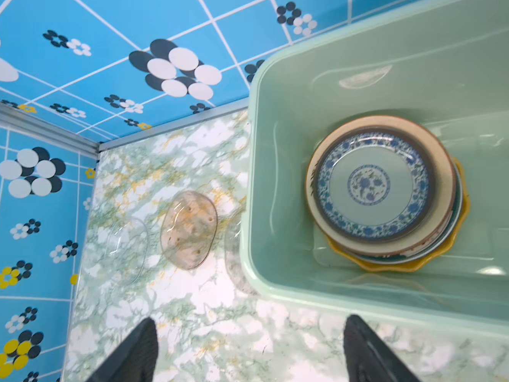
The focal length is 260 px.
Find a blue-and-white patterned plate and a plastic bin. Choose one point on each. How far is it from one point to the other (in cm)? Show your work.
Blue-and-white patterned plate: at (372, 175), depth ≈ 34.8 cm
Plastic bin: at (477, 62), depth ≈ 26.8 cm
Difference across the image ≈ 12.8 cm
Depth difference = 34.8 - 26.8 = 8.0 cm
Straight-line distance = √(difference across the image² + depth difference²) = √(12.8² + 8.0²) = 15.1 cm
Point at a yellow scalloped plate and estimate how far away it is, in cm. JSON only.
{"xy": [411, 266], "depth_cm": 32.4}
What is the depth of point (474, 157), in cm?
34.3
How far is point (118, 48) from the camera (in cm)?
44.2
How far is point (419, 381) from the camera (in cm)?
6.4
